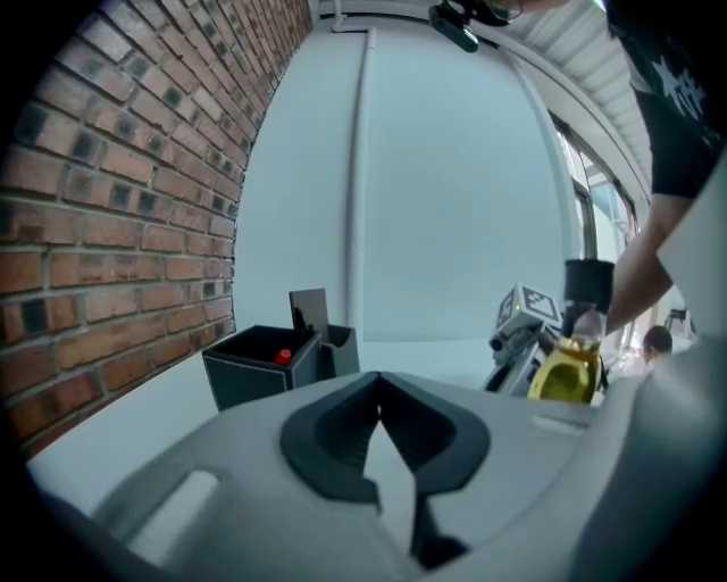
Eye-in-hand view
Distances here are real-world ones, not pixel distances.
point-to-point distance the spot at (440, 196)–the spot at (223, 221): 64.3cm
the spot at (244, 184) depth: 44.0cm
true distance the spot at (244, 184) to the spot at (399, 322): 66.0cm
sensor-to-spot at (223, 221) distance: 39.1cm
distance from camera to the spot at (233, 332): 46.2cm
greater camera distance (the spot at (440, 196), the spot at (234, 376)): the spot at (440, 196)
